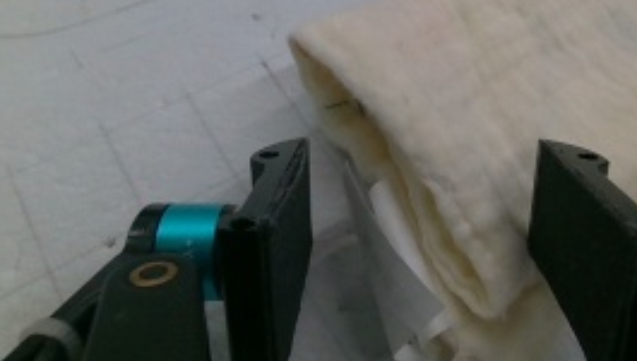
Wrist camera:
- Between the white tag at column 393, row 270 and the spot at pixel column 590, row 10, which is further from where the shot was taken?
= spot at pixel column 590, row 10
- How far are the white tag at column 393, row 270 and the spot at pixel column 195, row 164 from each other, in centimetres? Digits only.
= 5.4
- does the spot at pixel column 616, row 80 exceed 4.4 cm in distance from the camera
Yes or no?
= Yes
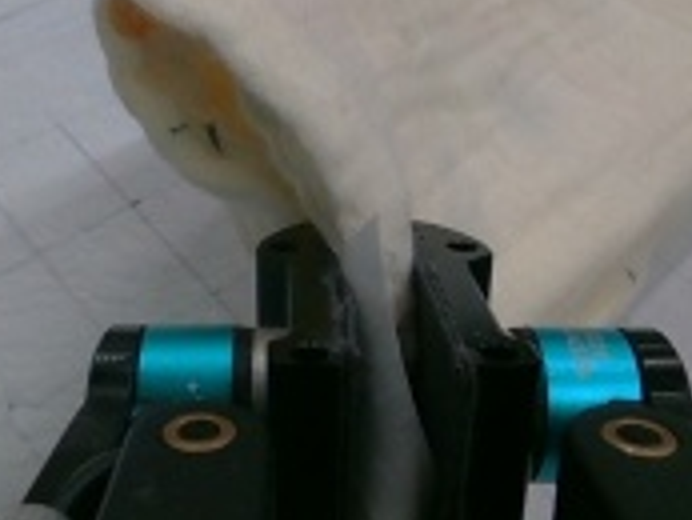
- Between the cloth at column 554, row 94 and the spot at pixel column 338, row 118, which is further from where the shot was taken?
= cloth at column 554, row 94
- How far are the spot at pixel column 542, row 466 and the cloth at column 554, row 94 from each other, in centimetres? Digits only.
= 12.2
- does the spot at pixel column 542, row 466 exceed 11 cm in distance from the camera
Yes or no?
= No
